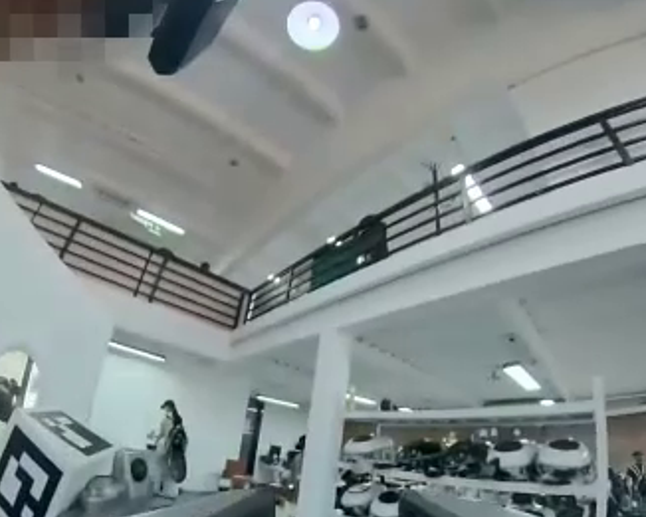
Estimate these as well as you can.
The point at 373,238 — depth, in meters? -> The camera is 3.415 m from the point at 373,238.
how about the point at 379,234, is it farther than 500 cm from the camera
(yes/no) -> no
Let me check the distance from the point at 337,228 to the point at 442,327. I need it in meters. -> I'd say 4.117 m.
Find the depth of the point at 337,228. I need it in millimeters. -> Roughly 6825 mm.
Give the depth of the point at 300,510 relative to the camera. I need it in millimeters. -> I'd say 1982 mm.
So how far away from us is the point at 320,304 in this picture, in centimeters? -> I'd estimate 312.0 cm.
